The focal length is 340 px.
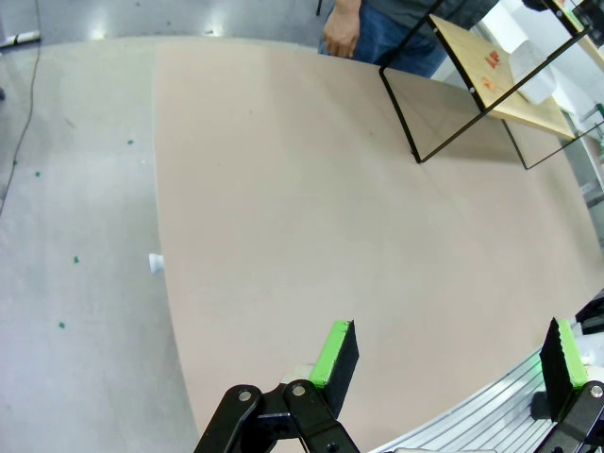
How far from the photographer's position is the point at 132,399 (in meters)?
0.86

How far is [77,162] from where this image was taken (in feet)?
3.27

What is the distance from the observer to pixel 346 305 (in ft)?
1.46

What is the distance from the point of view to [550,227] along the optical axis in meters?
0.74

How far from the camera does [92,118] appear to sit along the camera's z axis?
1071 millimetres

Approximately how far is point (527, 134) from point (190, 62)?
92.6cm

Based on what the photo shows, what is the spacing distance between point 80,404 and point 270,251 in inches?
33.58

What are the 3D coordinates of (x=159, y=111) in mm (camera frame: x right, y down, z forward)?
(-203, -180, 410)

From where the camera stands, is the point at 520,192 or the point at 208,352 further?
the point at 520,192

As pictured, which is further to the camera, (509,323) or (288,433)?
(509,323)

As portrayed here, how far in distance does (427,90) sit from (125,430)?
1.24 m

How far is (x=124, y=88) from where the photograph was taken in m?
1.18

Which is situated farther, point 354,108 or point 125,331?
point 125,331

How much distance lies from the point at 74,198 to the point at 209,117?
82.9cm

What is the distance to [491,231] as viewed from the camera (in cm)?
62.4

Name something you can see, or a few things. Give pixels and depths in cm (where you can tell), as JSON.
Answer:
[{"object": "worktop", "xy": [284, 237], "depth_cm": 44.1}, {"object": "shelf", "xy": [514, 94]}]

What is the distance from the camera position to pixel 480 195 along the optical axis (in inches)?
25.44

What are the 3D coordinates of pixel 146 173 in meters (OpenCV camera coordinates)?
(-0.592, -0.259, 1.131)
